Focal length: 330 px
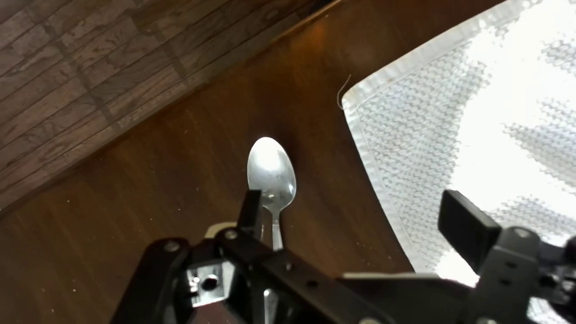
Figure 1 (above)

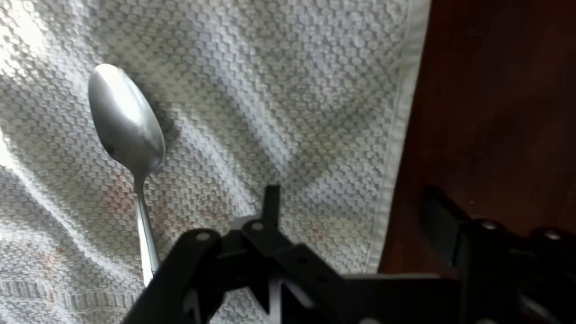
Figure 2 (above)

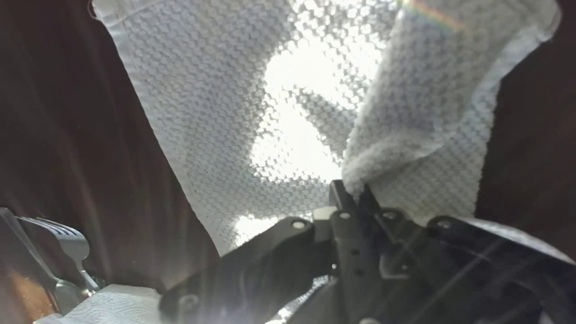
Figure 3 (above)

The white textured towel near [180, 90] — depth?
0.165 m.
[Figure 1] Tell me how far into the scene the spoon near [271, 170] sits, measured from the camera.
0.223 m.
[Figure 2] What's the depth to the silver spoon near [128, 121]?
0.151 m.
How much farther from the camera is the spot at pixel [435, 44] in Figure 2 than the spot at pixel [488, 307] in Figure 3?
0.066 m.
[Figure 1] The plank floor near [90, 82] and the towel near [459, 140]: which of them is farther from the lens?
The plank floor.
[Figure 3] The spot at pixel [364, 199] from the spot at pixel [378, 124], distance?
0.037 m.
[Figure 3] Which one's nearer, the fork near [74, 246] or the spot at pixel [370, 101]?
The spot at pixel [370, 101].
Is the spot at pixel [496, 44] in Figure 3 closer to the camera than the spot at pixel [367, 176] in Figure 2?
Yes.
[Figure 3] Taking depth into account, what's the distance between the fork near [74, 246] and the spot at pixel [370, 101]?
0.273 m.
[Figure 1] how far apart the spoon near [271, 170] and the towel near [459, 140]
0.127 m.
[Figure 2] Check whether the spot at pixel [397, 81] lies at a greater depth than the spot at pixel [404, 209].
No.
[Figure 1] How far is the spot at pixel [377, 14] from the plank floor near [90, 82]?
1.087 m.
